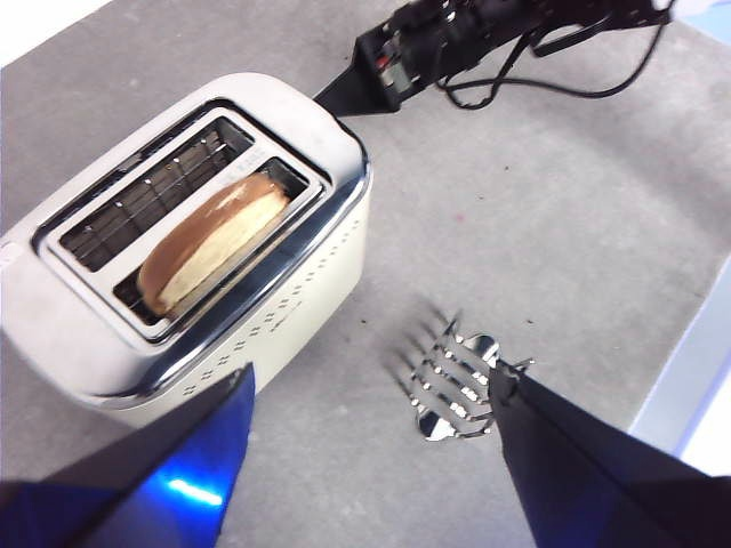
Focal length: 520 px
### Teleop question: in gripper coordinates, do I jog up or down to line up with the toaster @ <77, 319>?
down

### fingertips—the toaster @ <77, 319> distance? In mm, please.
254 mm

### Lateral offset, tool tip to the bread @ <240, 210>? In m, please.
0.076 m left

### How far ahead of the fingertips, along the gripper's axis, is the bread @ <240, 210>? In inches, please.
6.9 in

